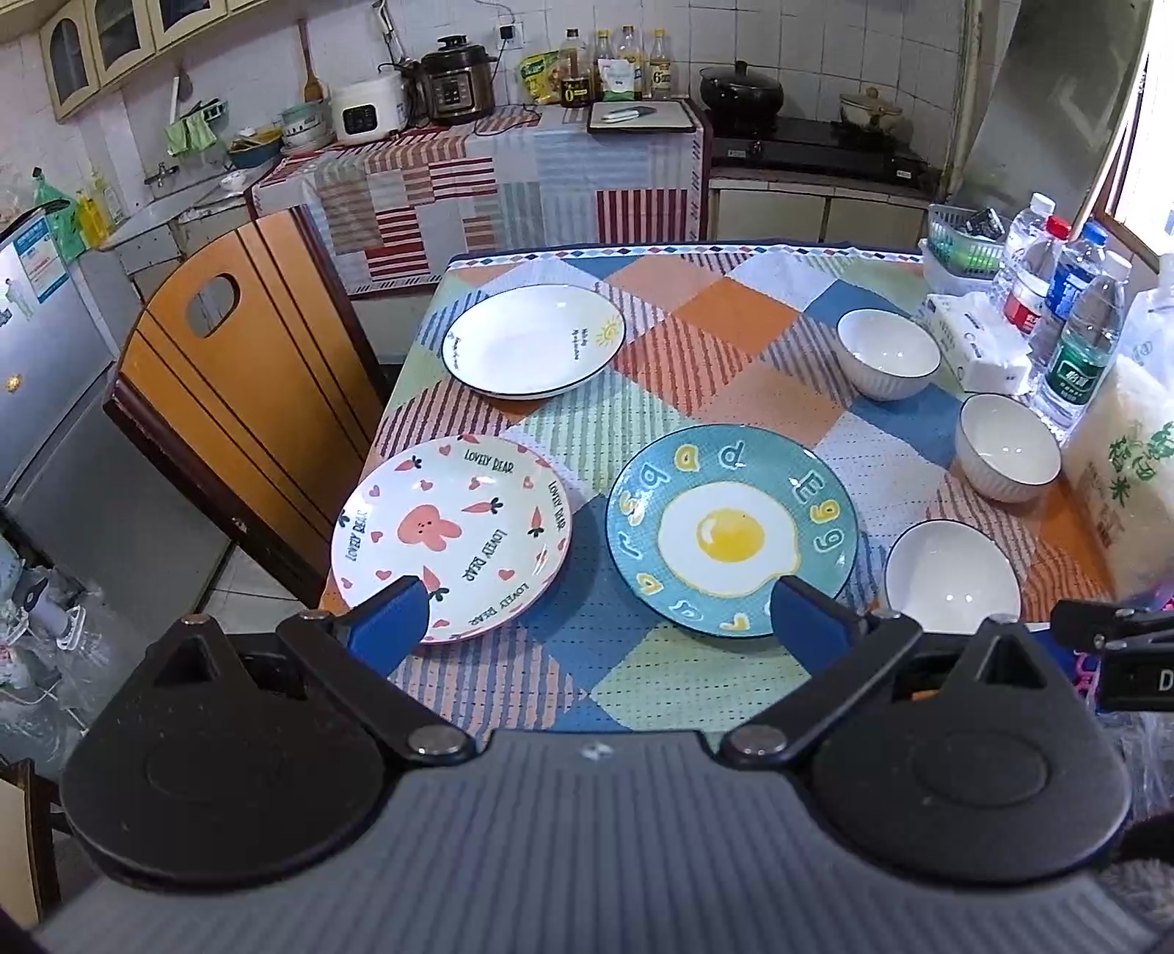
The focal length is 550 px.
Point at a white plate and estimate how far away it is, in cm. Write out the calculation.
Location: (536, 339)
Endpoints: (442, 351), (624, 332)
Span in the image = √((624 − 442)² + (351 − 332)²) = 183 px
Actual span ≈ 20.2 cm
Depth = focal length × actual span / span in the image = 550 × 20.2 / 183 = 60.7 cm
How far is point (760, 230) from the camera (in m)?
1.44
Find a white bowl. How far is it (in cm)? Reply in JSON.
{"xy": [1009, 452], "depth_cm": 42.9}
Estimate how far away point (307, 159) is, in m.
1.38
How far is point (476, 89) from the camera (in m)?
1.35
